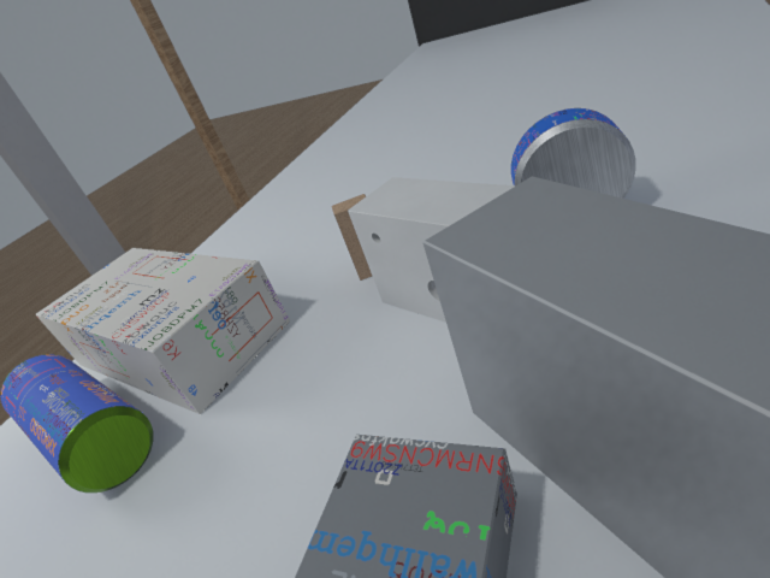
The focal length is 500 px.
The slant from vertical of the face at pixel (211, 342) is 0°.
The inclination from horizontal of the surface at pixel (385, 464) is 0°.
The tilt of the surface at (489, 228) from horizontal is 0°.
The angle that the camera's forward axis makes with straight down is 57°.
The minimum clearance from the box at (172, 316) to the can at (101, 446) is 12mm.
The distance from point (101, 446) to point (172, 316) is 90mm.
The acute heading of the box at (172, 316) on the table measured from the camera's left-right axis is 32°.
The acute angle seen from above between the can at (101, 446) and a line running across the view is 38°.
